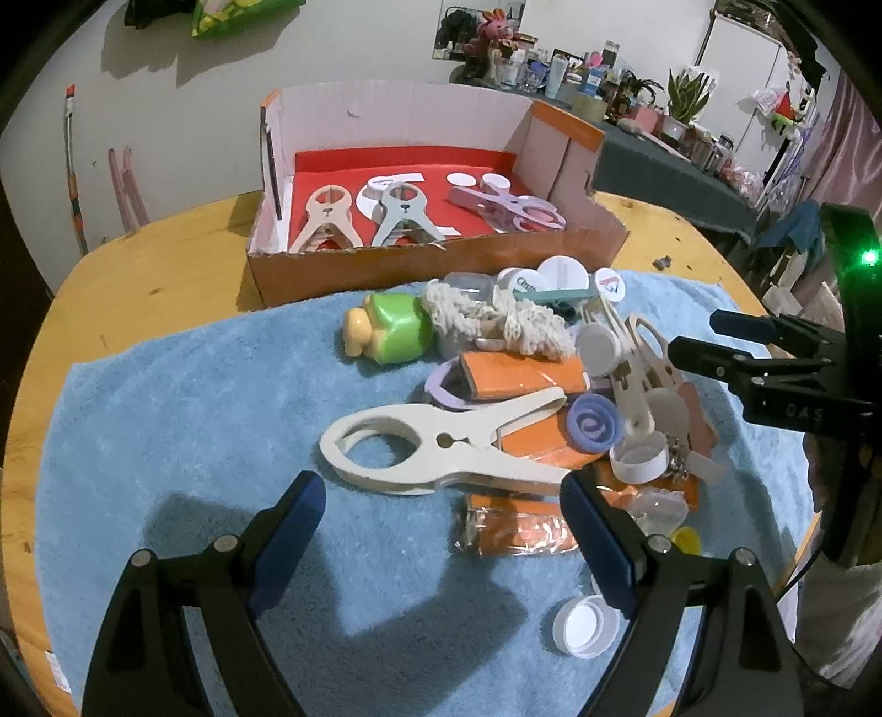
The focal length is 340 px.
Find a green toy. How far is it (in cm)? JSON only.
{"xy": [394, 327], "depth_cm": 16.0}
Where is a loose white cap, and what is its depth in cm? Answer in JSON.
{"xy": [584, 626], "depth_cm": 11.7}
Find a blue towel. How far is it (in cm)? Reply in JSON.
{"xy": [182, 414], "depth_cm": 14.5}
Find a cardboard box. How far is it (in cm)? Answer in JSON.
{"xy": [441, 271], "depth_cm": 20.3}
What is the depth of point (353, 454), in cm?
15.2
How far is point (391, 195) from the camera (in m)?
0.25
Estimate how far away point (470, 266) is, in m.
0.21
